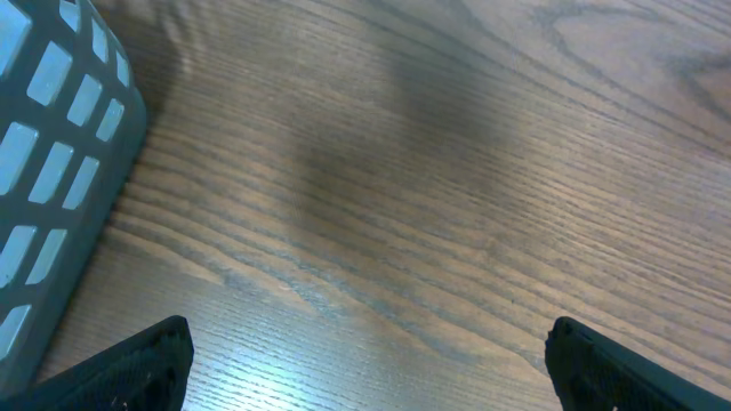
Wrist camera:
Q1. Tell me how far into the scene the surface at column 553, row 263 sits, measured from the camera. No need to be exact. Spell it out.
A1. two hundred forty-five millimetres

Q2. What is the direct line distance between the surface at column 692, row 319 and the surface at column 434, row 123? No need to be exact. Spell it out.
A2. two hundred eighteen millimetres

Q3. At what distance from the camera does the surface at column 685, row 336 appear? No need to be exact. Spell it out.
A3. two hundred forty-five millimetres

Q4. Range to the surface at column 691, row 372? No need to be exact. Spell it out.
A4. two hundred forty-one millimetres

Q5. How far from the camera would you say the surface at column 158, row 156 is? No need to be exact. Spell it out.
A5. two hundred thirty-four millimetres

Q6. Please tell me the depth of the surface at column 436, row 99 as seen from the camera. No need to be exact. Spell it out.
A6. two hundred fifty-nine millimetres

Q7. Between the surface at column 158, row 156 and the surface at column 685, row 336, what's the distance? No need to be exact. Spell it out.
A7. three hundred sixty-five millimetres

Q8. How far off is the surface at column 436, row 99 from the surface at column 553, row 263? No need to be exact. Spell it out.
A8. one hundred thirty-six millimetres

